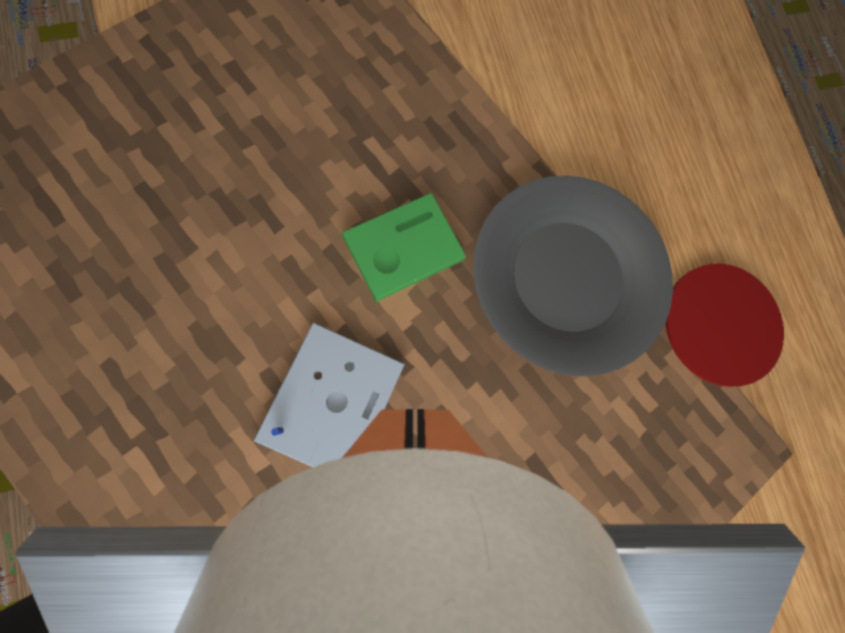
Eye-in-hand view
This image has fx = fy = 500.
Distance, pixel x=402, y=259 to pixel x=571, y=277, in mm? 121
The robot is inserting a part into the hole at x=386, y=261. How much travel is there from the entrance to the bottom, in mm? 3
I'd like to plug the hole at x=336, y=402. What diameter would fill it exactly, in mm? 14
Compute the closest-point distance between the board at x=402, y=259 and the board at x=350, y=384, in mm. 31
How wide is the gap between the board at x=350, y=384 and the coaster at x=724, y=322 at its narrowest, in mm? 191
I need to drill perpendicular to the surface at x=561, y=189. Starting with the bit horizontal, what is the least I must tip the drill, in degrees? 75
